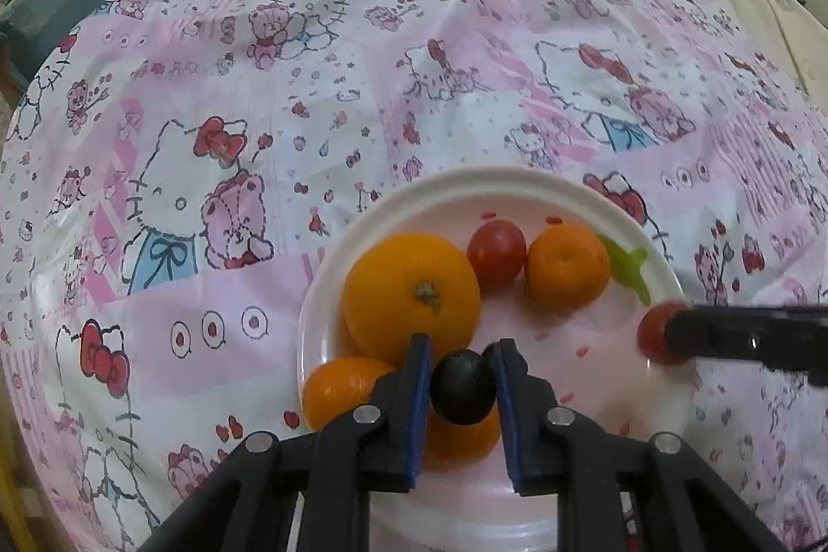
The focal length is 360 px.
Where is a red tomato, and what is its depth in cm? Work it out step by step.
Position in the image: (498, 245)
Opposite edges: (486, 223), (511, 285)
Apparent size = √((511 − 486)² + (285 − 223)²) = 67 px
Physical size ≈ 3.3 cm
Depth = focal length × physical size ÷ apparent size = 360 × 3.3 ÷ 67 = 17.7 cm
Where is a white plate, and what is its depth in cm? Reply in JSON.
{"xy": [469, 512], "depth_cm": 13.0}
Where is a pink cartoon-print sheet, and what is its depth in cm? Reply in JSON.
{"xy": [295, 65], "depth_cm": 22.8}
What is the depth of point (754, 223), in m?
0.223
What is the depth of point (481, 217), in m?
0.196
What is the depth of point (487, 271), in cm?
17.3
